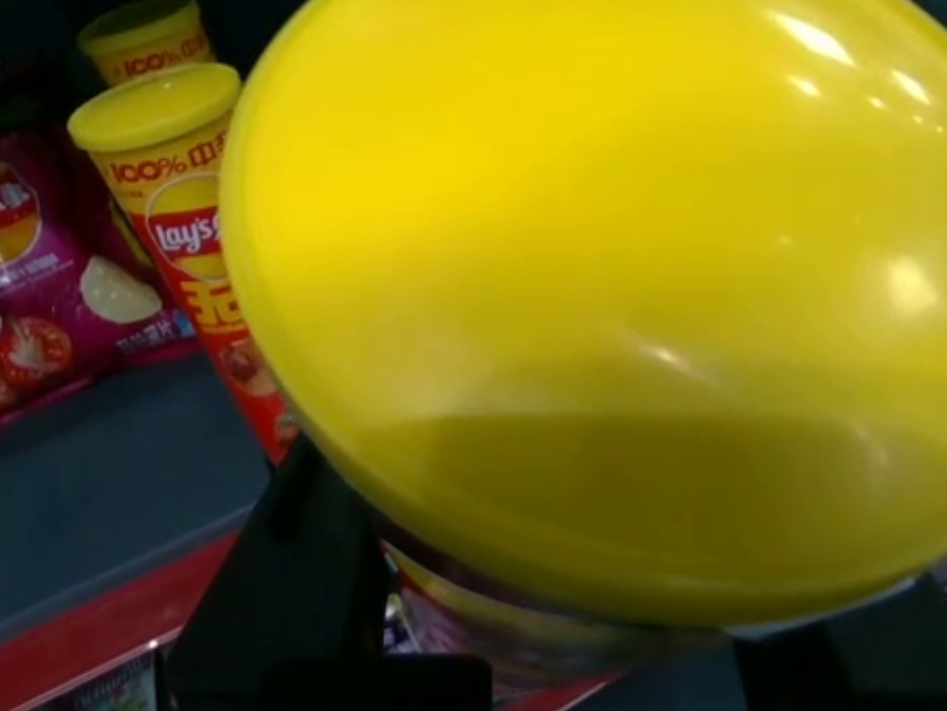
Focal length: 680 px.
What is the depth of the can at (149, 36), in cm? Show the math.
Physical size ≈ 6.5 cm
Edge pixels: (84, 52), (200, 24)
Size in the image = sqrt((200 - 84)^2 + (52 - 24)^2) = 119 px
Distance = focal length * physical size / size in the image = 680 * 6.5 / 119 = 37.1 cm
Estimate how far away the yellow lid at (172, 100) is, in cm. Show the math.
Physical size ≈ 6.7 cm
Edge pixels: (75, 140), (235, 75)
Size in the image = sqrt((235 - 75)^2 + (140 - 75)^2) = 173 px
Distance = focal length * physical size / size in the image = 680 * 6.7 / 173 = 26.3 cm
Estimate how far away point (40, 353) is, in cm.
44.1
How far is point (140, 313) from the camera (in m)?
0.465
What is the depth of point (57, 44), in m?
0.468
